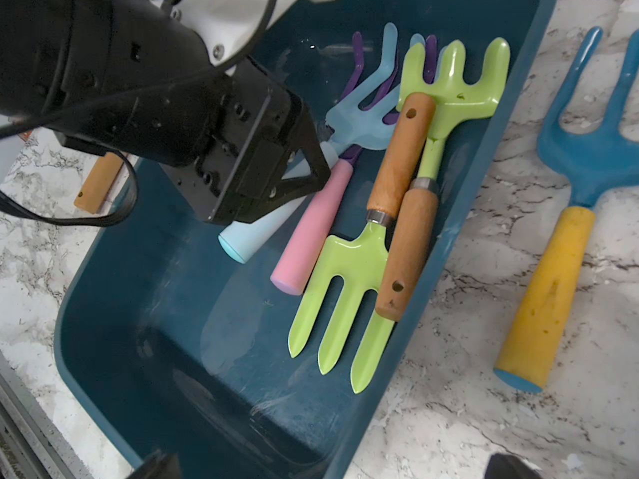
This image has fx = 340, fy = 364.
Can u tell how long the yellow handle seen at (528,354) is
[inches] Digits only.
4.0
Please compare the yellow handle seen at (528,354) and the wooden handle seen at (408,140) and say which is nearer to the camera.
yellow handle
